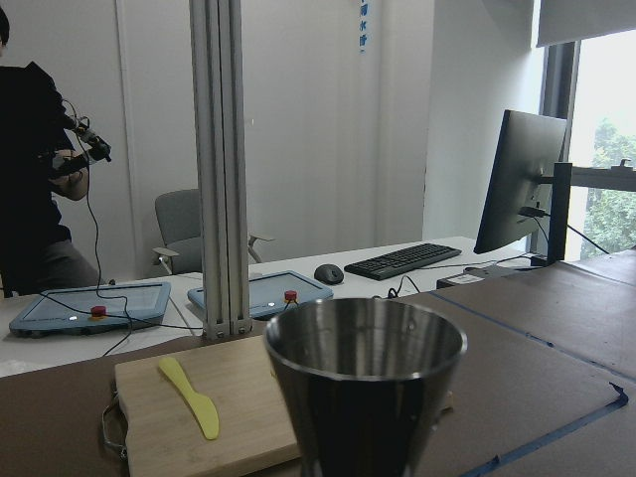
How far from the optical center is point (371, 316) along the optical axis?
0.541ft

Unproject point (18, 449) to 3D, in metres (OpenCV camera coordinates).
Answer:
(-0.286, 0.199, 0.437)

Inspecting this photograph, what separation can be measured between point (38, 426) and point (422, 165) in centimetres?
222.3

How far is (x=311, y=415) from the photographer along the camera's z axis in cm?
12.2

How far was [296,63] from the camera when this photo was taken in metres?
2.713

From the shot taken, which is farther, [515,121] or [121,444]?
[515,121]

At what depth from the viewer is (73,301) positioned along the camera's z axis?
1.042 meters

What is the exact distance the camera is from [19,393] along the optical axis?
53.3 cm

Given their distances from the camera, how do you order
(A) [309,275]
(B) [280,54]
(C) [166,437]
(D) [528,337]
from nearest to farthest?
(C) [166,437]
(D) [528,337]
(A) [309,275]
(B) [280,54]

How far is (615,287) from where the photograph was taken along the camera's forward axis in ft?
3.024

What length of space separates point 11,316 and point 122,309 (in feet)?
0.898

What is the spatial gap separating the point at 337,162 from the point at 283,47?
30.03 inches

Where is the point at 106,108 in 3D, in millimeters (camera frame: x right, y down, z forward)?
(-1035, -647, 2258)

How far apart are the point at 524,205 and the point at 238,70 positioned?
33.45 inches

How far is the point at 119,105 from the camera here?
228.3cm

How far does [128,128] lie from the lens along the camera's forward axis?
7.611ft

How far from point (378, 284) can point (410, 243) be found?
1.658 ft

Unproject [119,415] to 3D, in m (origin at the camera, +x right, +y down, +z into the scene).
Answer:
(-0.209, 0.184, 0.485)

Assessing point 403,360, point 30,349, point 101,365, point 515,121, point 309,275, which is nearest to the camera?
point 403,360

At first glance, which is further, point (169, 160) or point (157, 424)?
point (169, 160)

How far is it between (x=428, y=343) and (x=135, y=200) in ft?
8.122

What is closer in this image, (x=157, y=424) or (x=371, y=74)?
(x=157, y=424)

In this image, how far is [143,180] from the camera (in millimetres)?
2410
